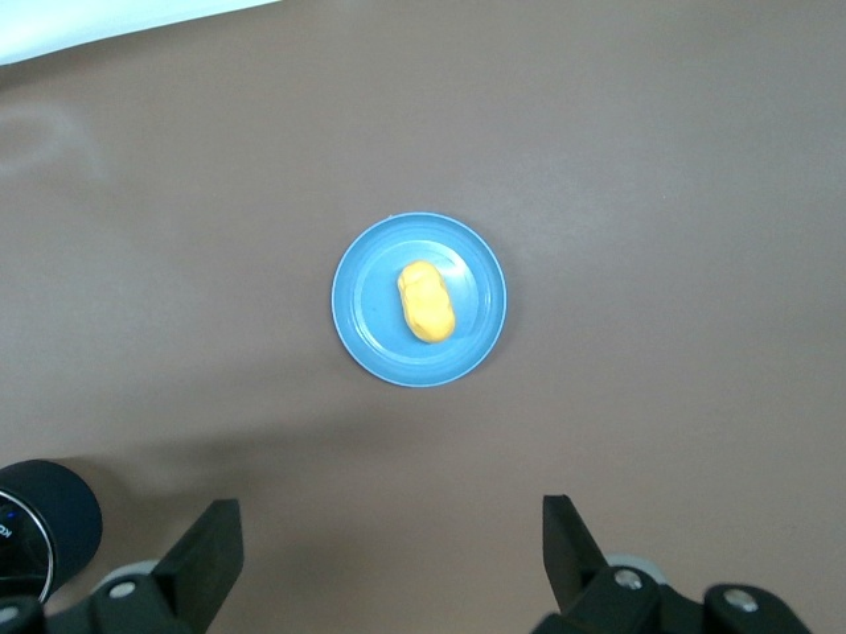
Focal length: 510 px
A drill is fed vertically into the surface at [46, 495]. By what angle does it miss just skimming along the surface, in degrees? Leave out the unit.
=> 1
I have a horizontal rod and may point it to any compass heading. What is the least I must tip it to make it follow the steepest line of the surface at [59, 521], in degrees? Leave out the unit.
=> 90
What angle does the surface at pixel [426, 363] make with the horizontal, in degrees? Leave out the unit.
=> 16
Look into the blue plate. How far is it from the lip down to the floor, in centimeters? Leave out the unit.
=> 1.3
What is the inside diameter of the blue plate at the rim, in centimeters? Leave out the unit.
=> 18.1
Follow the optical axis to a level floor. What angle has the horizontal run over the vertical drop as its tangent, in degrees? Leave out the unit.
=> 5
